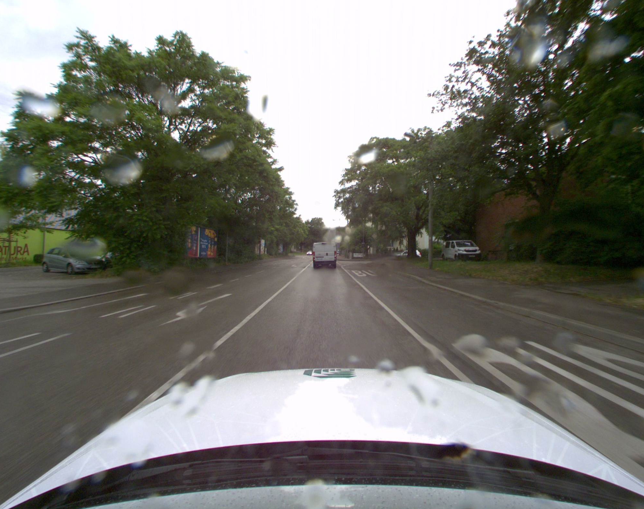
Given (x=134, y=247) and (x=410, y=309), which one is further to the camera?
(x=134, y=247)

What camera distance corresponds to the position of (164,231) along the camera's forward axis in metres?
17.4

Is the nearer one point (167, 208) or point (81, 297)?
point (81, 297)

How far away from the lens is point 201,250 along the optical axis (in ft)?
90.4

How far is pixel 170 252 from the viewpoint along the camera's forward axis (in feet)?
64.1

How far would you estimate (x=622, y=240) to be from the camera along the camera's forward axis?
515 inches

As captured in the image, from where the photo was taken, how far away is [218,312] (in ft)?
26.5

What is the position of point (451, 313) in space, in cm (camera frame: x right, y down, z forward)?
(308, 140, 747)

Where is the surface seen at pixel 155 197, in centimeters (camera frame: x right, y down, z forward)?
(-919, -310, 1736)

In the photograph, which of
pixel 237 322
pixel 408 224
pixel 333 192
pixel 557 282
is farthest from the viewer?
pixel 333 192

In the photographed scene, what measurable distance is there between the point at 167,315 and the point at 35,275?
15.3 metres

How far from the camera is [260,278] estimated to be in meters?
17.6

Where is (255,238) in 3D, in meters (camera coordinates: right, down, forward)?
(-8.60, -2.05, 40.26)

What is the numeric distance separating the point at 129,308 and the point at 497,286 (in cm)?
1222

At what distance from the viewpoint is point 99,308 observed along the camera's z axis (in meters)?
8.65

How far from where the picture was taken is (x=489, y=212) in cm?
2770

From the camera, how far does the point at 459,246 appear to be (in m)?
25.7

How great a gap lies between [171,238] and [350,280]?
12087 millimetres

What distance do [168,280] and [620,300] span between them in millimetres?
18001

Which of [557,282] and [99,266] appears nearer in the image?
[557,282]

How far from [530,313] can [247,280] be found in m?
13.1

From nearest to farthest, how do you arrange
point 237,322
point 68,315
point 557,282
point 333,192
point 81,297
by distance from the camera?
point 237,322
point 68,315
point 81,297
point 557,282
point 333,192

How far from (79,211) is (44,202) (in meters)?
2.81
